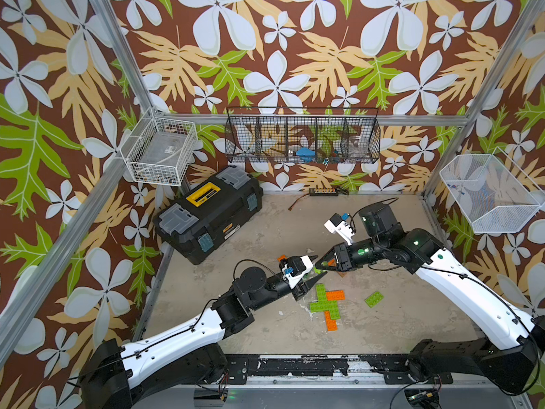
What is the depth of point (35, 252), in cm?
51.9
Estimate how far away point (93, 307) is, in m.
0.67
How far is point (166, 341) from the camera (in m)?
0.47
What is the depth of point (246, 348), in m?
0.80
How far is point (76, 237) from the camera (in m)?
0.59
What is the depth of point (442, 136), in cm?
102.8
